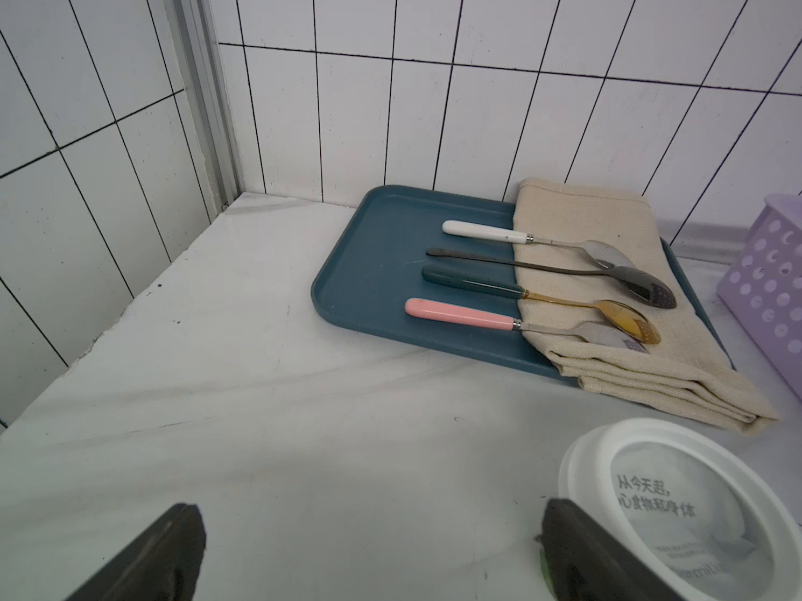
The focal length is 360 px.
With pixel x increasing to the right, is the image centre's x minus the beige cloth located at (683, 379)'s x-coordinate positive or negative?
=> negative
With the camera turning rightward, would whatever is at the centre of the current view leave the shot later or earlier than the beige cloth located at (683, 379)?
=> earlier
